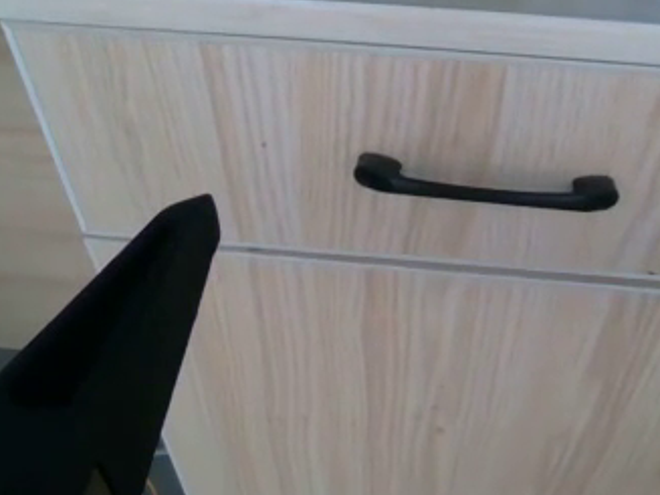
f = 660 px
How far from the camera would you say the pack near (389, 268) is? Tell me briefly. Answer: No pack in view, so I can't say.
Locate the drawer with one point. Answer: (489, 108)
